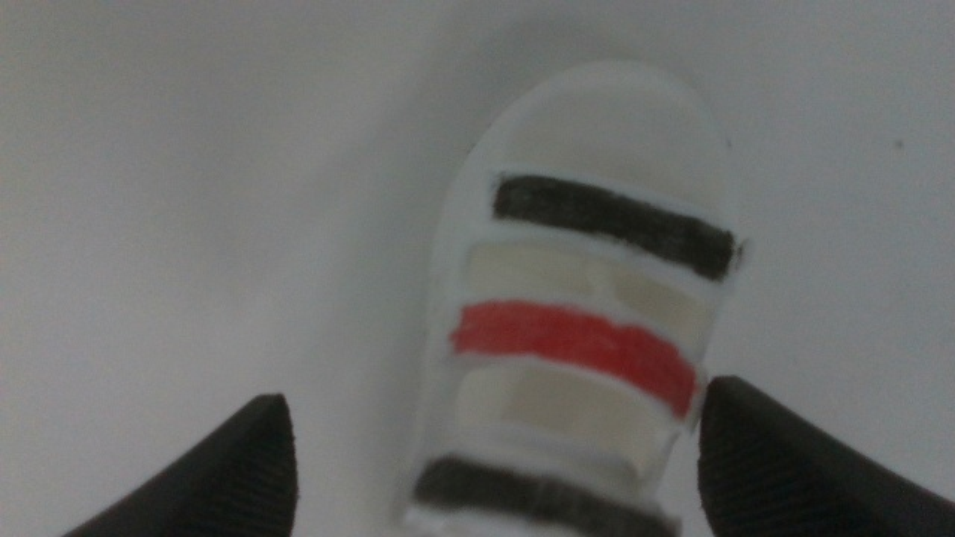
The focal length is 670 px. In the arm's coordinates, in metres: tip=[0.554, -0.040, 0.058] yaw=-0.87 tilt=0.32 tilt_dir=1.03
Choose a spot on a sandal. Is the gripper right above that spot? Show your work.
Sandal: at (590, 315)
Going straight down, the gripper lands at: (506, 434)
Error right in the picture ≈ 0.015 m
Error up in the picture ≈ 0.024 m
Picture right, in the arm's axes = (cos(yaw), sin(yaw)) = (cos(-0.87), sin(-0.87)) = (0.645, -0.764)
Picture up, in the arm's axes = (-sin(yaw), cos(yaw)) = (0.764, 0.645)
Move = error right · picture right + error up · picture up = 0.015 · (0.645, -0.764) + 0.024 · (0.764, 0.645) = (0.028, 0.004) m
New position = tip + move = (0.554, -0.040) + (0.028, 0.004) = (0.582, -0.036) m
Length of the move = √(0.028² + 0.004²) = 0.028 m
Lined up (within 0.02 m)? 0.028 ≥ 0.02, so no
